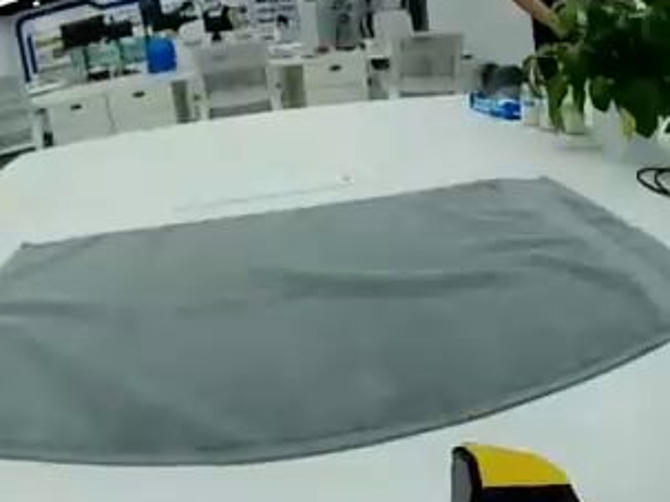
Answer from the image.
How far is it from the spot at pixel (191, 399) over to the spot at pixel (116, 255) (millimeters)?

250 millimeters

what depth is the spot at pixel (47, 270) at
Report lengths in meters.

0.435 meters

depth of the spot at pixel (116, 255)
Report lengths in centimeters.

46.2 centimeters

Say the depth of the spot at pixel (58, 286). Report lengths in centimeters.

40.6 centimeters

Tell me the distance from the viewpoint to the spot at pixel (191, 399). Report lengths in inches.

10.9 inches

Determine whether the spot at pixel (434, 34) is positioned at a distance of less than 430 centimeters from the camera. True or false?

true

